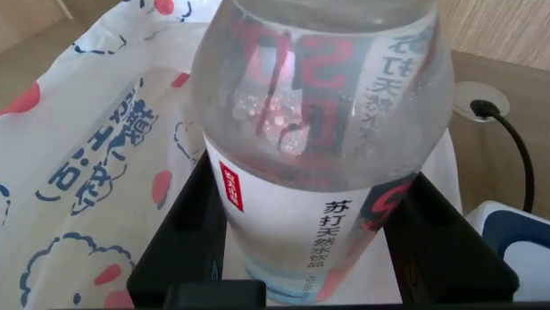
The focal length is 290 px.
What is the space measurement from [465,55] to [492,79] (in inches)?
1.62

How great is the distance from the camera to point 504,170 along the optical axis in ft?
0.942

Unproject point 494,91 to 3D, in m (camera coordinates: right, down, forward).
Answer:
(0.258, -0.075, 0.342)

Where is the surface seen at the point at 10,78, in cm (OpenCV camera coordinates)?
(-36.3, -10.5, 39.3)

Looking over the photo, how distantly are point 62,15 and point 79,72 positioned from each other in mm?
411

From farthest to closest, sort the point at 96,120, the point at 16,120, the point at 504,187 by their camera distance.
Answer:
the point at 504,187, the point at 96,120, the point at 16,120

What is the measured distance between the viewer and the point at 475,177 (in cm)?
27.9

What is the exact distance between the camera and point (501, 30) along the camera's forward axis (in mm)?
301

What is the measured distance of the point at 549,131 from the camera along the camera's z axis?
32.3 centimetres

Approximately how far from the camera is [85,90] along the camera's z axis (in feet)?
0.554

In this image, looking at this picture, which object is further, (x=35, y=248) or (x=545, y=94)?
(x=545, y=94)

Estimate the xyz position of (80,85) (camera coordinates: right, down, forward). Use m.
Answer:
(-0.112, -0.040, 0.166)

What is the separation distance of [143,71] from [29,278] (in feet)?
0.476

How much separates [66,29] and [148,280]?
1.844 ft

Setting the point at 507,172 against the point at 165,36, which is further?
the point at 507,172

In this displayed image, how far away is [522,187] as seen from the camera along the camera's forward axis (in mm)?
276

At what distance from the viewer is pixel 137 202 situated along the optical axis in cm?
22.7

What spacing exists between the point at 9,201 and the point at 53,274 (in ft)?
0.213

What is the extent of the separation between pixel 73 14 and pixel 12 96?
6.89 inches

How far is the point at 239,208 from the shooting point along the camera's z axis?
82mm

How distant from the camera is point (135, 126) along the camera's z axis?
8.45 inches

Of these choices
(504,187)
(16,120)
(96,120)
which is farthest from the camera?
(504,187)

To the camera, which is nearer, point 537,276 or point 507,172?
point 537,276
